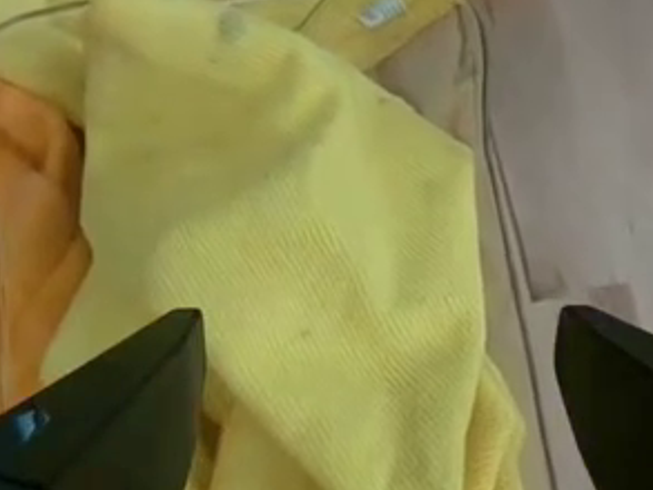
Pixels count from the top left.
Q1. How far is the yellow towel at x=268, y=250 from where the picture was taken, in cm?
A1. ~21.0 centimeters

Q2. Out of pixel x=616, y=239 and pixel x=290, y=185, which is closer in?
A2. pixel x=290, y=185

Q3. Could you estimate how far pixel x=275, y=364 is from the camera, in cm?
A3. ~20.9 centimeters

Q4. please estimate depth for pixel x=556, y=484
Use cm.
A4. ~30.0 centimeters

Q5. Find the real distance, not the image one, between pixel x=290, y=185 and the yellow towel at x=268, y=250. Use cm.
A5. ~2.0 centimeters

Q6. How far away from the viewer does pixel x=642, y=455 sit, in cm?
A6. ~8.5 centimeters

